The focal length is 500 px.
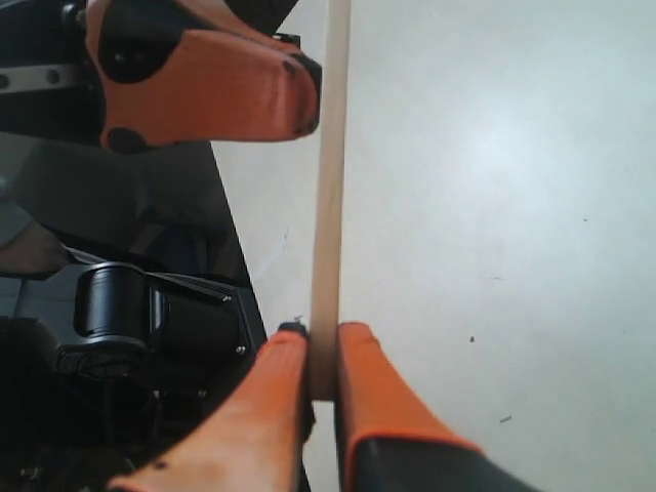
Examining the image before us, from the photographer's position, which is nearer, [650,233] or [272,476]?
[272,476]

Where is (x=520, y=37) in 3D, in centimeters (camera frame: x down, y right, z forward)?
(-16.0, 16.5, 43.5)

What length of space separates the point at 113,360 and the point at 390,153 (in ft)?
1.068

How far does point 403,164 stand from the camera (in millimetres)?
486

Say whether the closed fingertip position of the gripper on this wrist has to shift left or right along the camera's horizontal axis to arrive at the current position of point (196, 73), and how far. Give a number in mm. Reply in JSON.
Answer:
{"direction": "left", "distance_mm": 42}

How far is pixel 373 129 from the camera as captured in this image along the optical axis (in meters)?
0.541

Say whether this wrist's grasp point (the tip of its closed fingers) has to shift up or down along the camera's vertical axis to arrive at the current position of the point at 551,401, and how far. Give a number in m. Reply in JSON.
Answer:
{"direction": "down", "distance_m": 0.076}

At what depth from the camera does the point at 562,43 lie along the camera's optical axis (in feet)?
1.317

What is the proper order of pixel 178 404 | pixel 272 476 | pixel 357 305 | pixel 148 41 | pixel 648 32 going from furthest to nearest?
pixel 178 404 → pixel 357 305 → pixel 648 32 → pixel 148 41 → pixel 272 476

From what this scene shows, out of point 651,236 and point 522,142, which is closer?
point 651,236

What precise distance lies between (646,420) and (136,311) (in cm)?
40.5

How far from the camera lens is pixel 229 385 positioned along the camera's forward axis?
53.4 centimetres

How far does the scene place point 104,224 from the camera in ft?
4.359

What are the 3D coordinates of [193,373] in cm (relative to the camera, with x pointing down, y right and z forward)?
(15.2, -13.6, 51.9)

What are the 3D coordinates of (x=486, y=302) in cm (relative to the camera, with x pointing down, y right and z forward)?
(5.7, 11.6, 36.9)

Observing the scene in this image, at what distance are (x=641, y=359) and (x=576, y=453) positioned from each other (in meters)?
0.065

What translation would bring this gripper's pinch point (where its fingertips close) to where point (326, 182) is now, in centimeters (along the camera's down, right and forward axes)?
(-4.2, 0.1, -0.4)

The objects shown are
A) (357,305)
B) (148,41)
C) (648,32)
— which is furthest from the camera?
(357,305)

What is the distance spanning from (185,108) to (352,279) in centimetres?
32.8

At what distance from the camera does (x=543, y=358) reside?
0.325 m

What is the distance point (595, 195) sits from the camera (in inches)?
13.31

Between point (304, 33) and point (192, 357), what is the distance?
19.16 inches

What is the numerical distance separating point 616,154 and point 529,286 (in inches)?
4.10

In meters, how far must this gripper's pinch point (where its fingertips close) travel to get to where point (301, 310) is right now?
0.406

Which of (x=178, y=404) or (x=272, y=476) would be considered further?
(x=178, y=404)

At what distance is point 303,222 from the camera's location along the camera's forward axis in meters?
0.574

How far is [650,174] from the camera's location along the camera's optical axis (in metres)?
0.317
